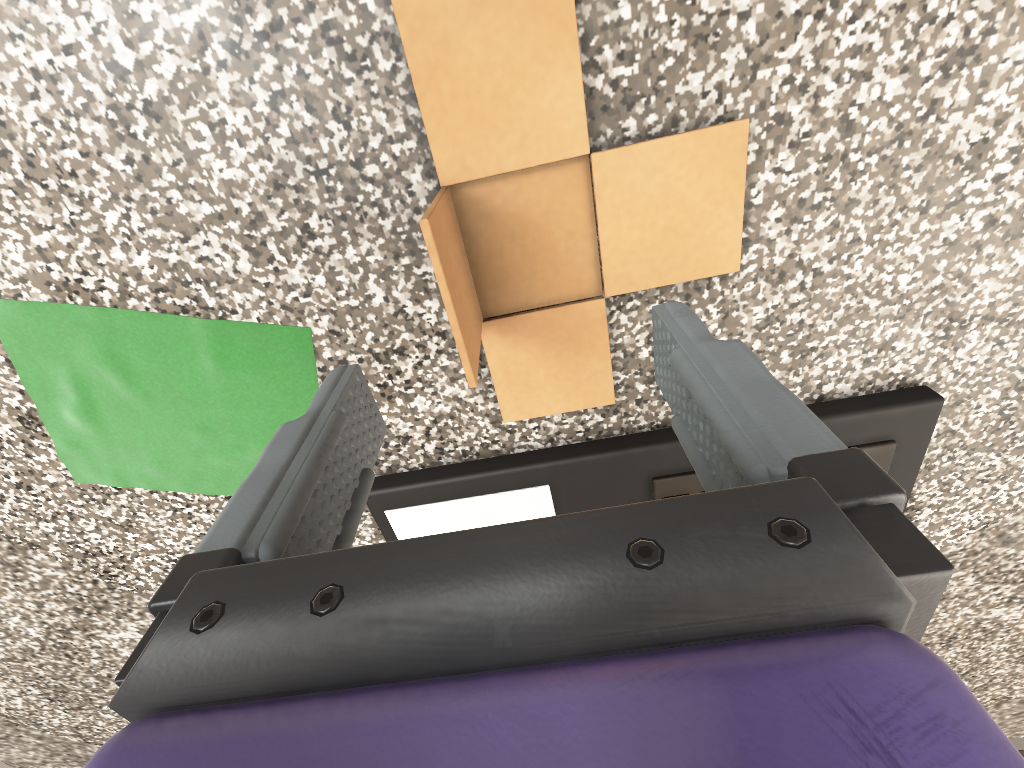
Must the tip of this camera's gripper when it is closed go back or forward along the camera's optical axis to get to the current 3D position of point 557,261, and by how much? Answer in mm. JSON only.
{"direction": "forward", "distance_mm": 116}

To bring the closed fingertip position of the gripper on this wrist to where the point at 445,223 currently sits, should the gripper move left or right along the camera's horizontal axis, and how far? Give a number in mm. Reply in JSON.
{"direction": "left", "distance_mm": 30}

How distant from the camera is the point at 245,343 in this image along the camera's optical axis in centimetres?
30.0

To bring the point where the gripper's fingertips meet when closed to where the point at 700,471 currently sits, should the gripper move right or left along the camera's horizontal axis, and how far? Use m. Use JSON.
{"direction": "right", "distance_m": 0.047}

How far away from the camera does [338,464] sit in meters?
0.124

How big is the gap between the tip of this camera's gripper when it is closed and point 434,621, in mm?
103

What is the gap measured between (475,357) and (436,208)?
2.84 inches

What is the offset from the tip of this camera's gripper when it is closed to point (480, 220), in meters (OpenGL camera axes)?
(-0.017, 0.087, -0.103)

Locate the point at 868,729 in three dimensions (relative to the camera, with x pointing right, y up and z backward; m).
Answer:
(0.031, -0.030, -0.039)

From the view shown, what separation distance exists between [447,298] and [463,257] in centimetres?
6.5

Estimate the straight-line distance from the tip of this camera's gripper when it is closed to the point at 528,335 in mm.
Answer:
140

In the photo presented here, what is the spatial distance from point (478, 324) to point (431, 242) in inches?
3.29

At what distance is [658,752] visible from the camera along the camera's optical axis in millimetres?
41

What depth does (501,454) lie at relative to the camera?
355 mm

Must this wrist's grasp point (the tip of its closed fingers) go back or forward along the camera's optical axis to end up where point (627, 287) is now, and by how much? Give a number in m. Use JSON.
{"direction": "forward", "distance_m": 0.121}

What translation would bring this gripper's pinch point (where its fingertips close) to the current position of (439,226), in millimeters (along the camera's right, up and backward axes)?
(-31, 64, -46)

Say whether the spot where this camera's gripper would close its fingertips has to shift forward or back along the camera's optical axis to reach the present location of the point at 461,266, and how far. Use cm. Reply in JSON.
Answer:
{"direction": "forward", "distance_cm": 8.6}

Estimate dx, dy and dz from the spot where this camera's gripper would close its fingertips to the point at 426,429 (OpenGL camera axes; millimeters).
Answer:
(-63, -38, -188)

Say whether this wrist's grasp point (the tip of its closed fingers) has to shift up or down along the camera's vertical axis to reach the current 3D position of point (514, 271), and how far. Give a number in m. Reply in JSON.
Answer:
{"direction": "up", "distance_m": 0.063}

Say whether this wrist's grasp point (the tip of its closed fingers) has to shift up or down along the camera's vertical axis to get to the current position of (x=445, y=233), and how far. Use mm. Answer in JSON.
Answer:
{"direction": "up", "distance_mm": 65}
